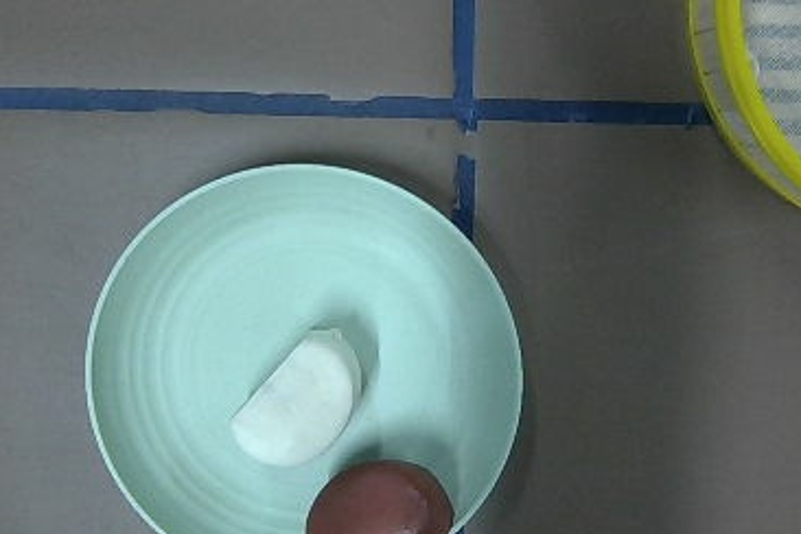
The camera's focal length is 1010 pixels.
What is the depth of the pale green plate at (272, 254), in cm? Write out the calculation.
Actual size ≈ 19.8 cm
Edge pixels: (112, 472), (495, 281)
Size in the image = √((495 − 112)² + (472 − 281)²) = 428 px
Distance from the camera = focal length × actual size ÷ size in the image = 1010 × 19.8 ÷ 428 = 46.7 cm
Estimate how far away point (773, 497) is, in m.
0.497
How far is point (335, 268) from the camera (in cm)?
48.0
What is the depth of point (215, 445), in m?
0.492
